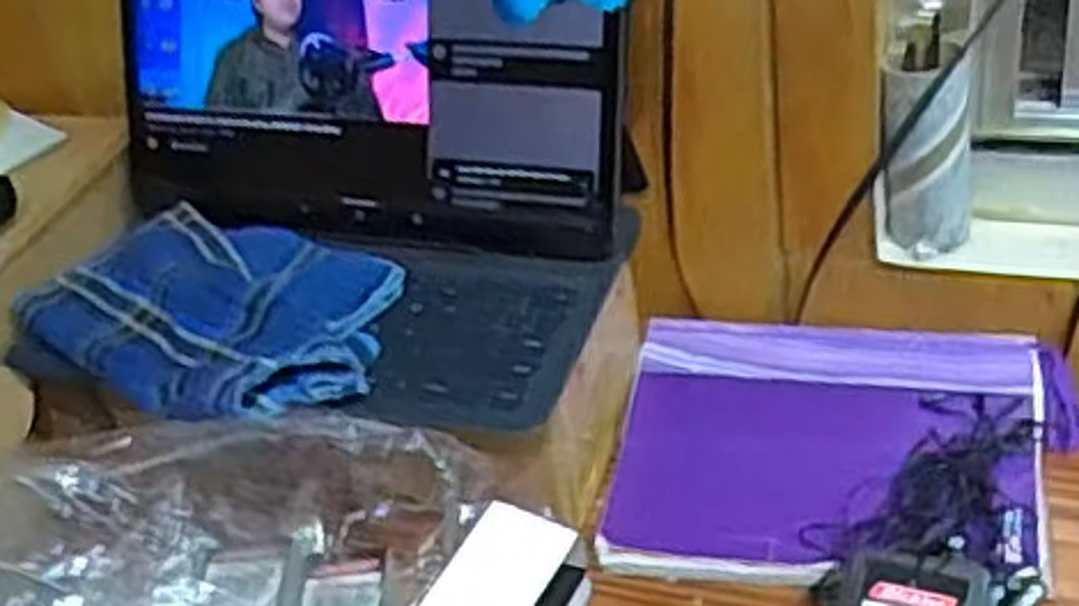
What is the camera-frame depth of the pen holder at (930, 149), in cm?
64.4
